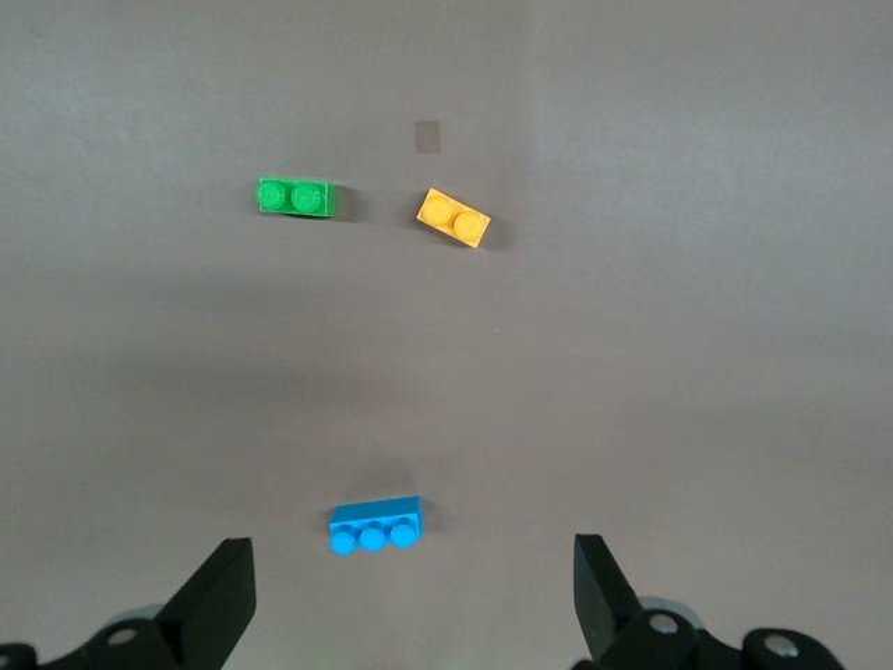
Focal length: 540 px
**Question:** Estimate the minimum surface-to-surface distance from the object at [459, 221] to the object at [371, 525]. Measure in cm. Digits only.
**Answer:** 28

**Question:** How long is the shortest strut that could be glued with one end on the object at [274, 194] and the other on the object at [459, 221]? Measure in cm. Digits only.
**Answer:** 8

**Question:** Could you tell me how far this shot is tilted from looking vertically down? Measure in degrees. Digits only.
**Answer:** 12

